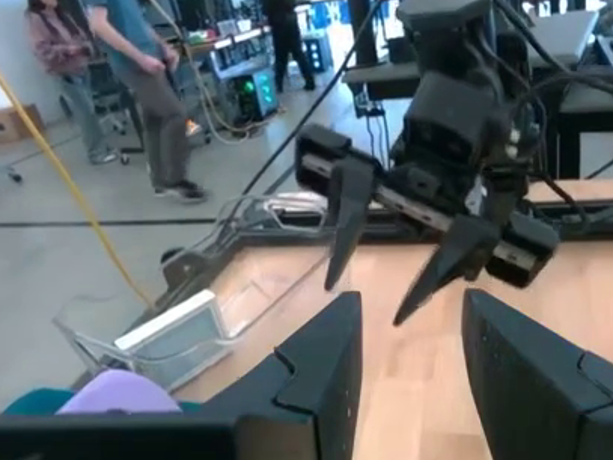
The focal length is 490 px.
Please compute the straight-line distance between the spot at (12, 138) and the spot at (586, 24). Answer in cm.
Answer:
Approximately 597.2 centimeters
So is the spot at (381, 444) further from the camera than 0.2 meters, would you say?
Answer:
Yep
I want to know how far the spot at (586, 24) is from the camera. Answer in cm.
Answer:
Approximately 97.4 centimeters
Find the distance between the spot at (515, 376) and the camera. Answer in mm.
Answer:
Approximately 73 millimeters
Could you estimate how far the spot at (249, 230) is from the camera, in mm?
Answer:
Approximately 707 millimeters
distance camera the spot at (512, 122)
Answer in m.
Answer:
Approximately 0.277 meters
